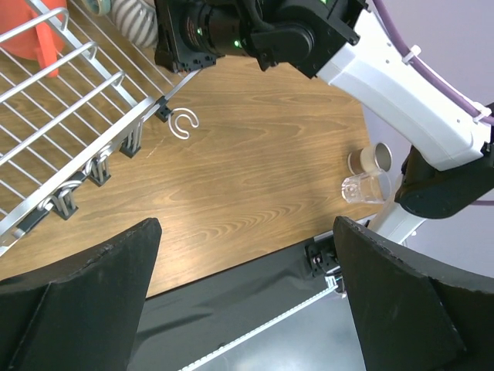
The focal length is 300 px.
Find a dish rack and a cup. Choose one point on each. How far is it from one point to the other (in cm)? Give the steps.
Dish rack: pixel (49, 158), depth ~ 40.0 cm
Cup: pixel (373, 158), depth ~ 74.2 cm
Gap in the image plane ~ 57.4 cm
Depth gap = 74.2 - 40.0 = 34.2 cm
Straight-line distance = sqrt(gap in the image plane**2 + depth gap**2) = sqrt(57.4**2 + 34.2**2) = 66.8 cm
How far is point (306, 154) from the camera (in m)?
0.710
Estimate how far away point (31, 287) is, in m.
0.066
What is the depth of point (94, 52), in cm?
26.0
